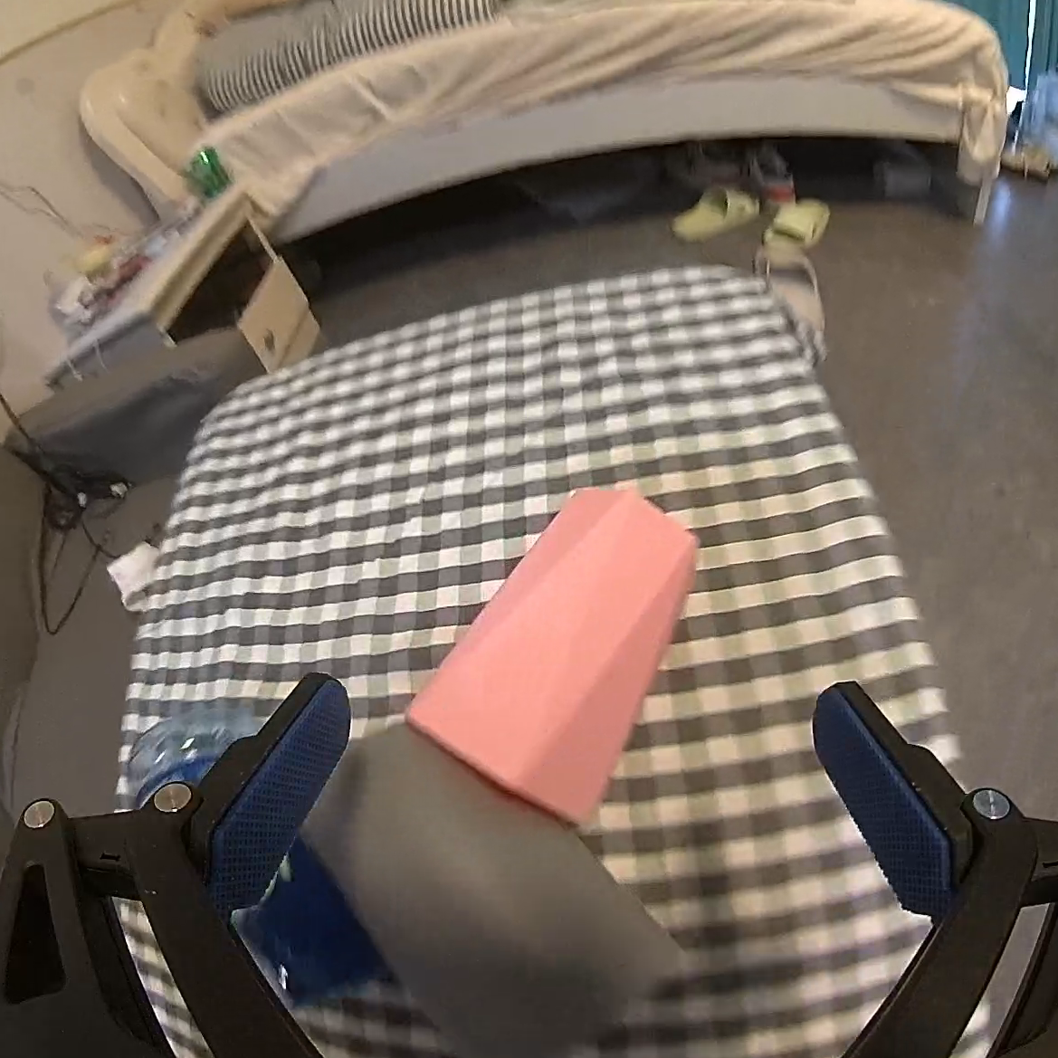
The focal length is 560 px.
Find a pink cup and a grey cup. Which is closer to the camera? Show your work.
Pink cup: pixel (558, 654), depth ≈ 14.9 cm
Grey cup: pixel (495, 908), depth ≈ 11.0 cm
Depths: 11.0 < 14.9
Answer: grey cup
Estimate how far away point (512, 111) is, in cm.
92.2
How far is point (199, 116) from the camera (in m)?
0.90
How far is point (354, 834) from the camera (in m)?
0.12
